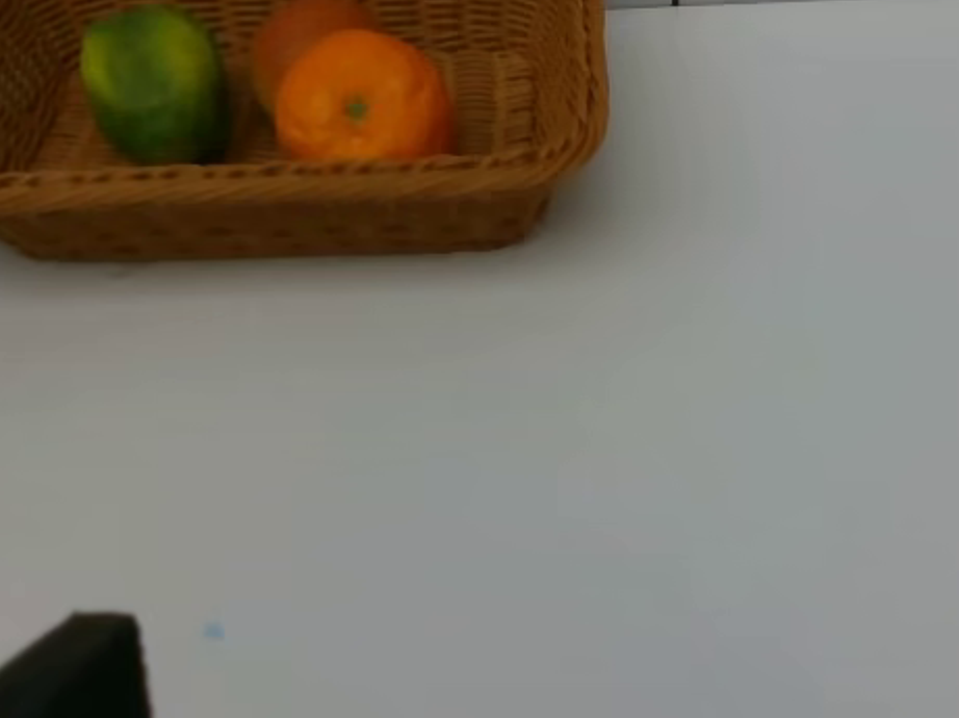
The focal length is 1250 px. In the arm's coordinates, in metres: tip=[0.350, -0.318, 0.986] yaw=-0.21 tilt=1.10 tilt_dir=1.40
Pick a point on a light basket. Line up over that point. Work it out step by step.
Light basket: pixel (269, 213)
Spot straight below the gripper: below the picture
Error right in the picture ~ -0.135 m
Error up in the picture ~ 0.322 m
Picture right, in the arm's axes = (cos(yaw), sin(yaw)) = (cos(-0.21), sin(-0.21)) = (0.978, -0.208)
Picture up, in the arm's axes = (-sin(yaw), cos(yaw)) = (0.208, 0.978)
Move = error right * picture right + error up * picture up = -0.135 * (0.978, -0.208) + 0.322 * (0.208, 0.978) = (-0.065, 0.343) m
Target = tip + move = (0.350, -0.318) + (-0.065, 0.343) = (0.285, 0.025) m
Distance to move = sqrt((-0.065)**2 + 0.343**2) = 0.349 m
Already lined up (within 0.02 m)? 0.349 >= 0.02, so no
